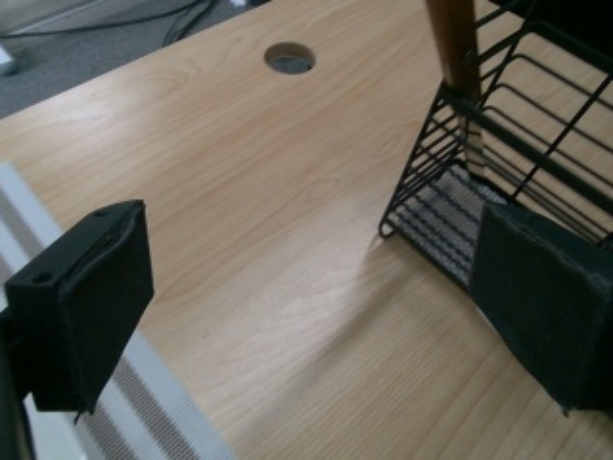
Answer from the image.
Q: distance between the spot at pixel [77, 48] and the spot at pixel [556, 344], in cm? 161.2 cm
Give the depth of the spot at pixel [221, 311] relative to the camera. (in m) 0.250 m
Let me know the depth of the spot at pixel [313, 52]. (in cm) 39.8 cm
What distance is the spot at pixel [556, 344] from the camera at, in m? 0.078 m
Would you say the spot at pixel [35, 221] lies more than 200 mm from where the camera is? yes
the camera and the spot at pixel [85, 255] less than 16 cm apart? yes
